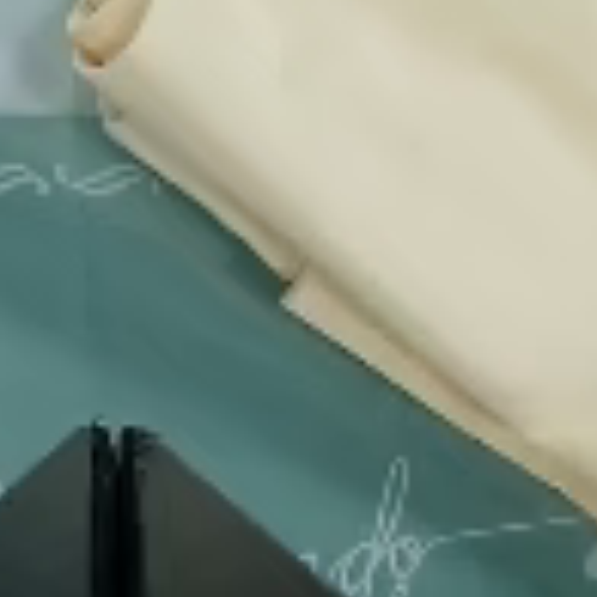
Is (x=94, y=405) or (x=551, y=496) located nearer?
(x=94, y=405)

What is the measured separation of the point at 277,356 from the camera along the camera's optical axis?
1.412ft

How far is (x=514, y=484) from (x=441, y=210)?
0.357 ft

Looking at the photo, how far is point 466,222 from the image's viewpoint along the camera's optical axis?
0.414 metres

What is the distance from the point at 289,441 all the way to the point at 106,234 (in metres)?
0.083

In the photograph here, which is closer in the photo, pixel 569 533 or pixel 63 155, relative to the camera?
pixel 63 155

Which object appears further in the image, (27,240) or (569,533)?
(569,533)

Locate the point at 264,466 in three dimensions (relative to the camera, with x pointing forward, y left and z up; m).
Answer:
(0.426, 0.010, -0.048)

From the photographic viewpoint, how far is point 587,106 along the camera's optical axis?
0.441m

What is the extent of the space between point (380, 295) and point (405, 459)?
0.075 meters

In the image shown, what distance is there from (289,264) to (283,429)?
49 millimetres

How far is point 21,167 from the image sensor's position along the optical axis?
390mm

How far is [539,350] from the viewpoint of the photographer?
42.2 cm

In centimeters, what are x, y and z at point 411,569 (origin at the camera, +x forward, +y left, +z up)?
(45.2, -3.4, -8.2)

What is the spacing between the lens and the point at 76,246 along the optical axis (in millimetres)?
398

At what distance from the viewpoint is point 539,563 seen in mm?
478

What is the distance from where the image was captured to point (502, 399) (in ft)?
1.367

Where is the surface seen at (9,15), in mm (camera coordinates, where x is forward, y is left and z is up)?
(390, 78, 77)

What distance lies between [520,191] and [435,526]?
108 millimetres

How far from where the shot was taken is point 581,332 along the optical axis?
0.430 meters

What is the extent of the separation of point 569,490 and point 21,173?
0.647 feet
